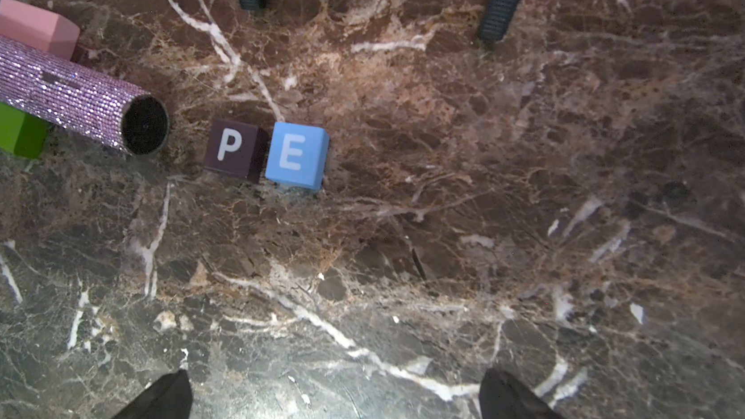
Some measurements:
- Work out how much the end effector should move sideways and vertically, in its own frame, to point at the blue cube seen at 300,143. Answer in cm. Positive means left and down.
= 1.8, -4.8
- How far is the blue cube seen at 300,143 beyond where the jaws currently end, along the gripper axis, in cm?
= 10.3
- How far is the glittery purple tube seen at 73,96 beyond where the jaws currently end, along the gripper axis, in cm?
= 12.0
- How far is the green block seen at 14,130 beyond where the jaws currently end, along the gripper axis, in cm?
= 14.6
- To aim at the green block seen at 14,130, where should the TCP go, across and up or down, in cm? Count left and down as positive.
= 22.0, -4.6
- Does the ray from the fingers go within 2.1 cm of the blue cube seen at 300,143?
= no
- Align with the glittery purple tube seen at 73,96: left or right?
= left
